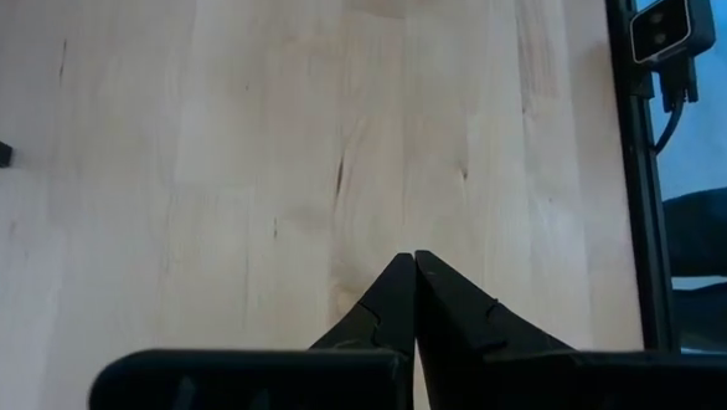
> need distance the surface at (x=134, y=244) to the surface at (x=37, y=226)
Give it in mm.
48 mm.
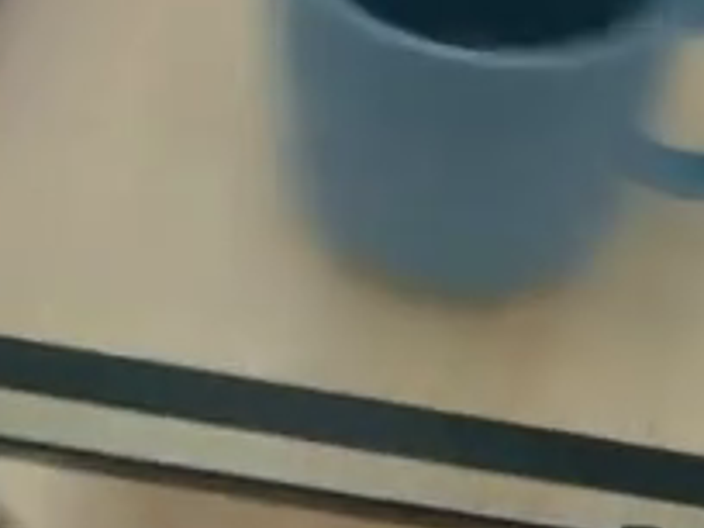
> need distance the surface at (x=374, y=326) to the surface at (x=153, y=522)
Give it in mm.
109 mm.
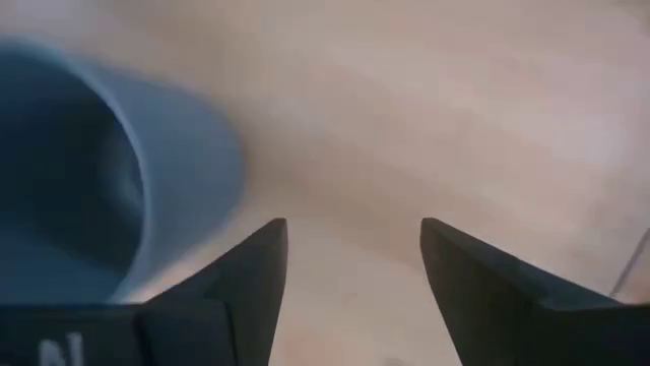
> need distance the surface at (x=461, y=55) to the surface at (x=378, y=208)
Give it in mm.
80 mm.
